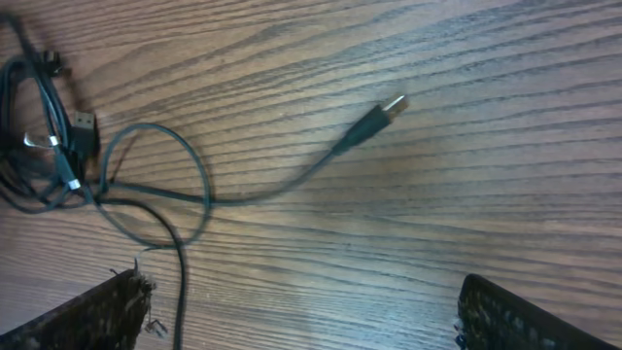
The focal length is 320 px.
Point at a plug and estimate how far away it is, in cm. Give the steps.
Pixel: (385, 112)
Edge pixels: (335, 154), (405, 96)
Apparent size = √((405 - 335)² + (154 - 96)²) = 91 px
Physical size ≈ 5.2 cm
Depth = focal length × physical size / apparent size = 320 × 5.2 / 91 = 18.3 cm
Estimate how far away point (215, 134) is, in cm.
21.7
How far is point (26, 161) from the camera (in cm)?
27.6
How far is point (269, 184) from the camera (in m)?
0.211
